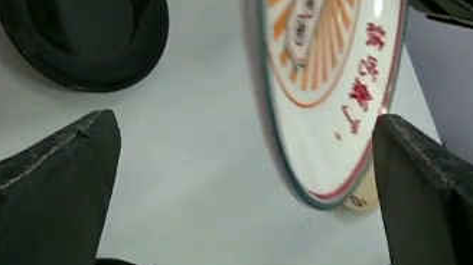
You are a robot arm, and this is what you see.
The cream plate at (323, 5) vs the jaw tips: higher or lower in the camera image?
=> higher
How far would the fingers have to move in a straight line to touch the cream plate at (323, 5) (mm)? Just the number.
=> 111
